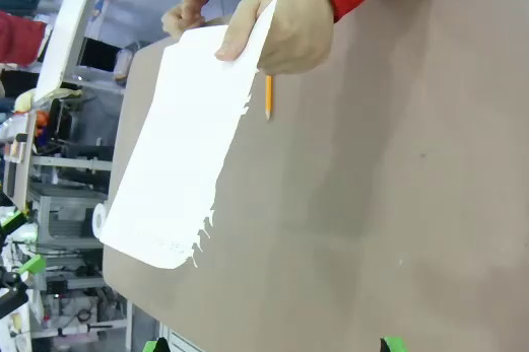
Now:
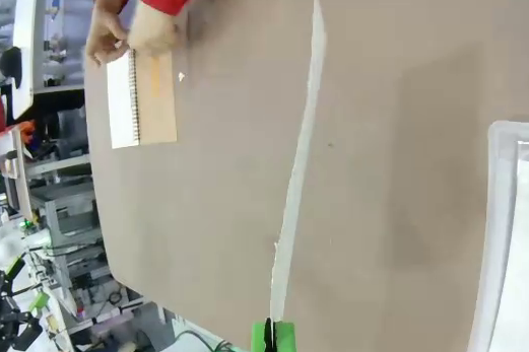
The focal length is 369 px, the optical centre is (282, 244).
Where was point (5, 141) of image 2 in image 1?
[18, 123]
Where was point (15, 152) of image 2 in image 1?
[26, 136]
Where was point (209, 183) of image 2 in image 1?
[262, 184]
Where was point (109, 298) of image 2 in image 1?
[78, 314]
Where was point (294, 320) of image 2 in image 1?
[334, 349]
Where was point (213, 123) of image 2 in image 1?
[284, 121]
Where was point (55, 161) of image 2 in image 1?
[61, 158]
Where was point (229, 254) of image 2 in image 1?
[267, 266]
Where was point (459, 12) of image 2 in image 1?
out of view
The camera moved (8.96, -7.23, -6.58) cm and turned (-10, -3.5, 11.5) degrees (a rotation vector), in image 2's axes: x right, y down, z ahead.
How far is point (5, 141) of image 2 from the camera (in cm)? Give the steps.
Same point in image 1: (18, 123)
Lens distortion: too large to triangulate
Depth ≈ 178.9 cm
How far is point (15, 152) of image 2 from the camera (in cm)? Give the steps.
Same point in image 1: (26, 136)
Lens distortion: too large to triangulate
Depth ≈ 177.5 cm
